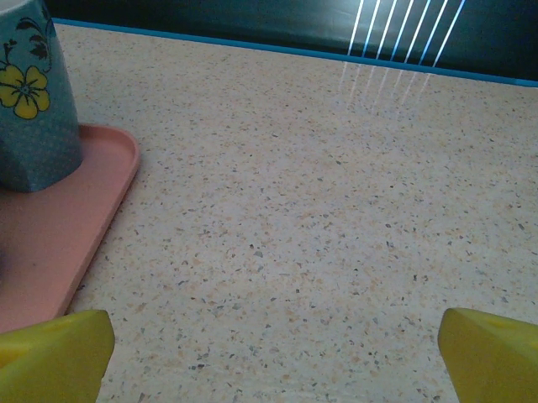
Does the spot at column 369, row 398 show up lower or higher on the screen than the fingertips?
lower
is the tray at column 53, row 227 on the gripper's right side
no
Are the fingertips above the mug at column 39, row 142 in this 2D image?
no
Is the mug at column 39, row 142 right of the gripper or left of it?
left
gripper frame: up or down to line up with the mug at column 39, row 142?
up
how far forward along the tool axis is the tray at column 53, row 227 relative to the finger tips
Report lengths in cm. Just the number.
9.9
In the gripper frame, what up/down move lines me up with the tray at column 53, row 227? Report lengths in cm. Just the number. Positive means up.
-2.5
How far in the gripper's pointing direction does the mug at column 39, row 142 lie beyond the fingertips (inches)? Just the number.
4.4
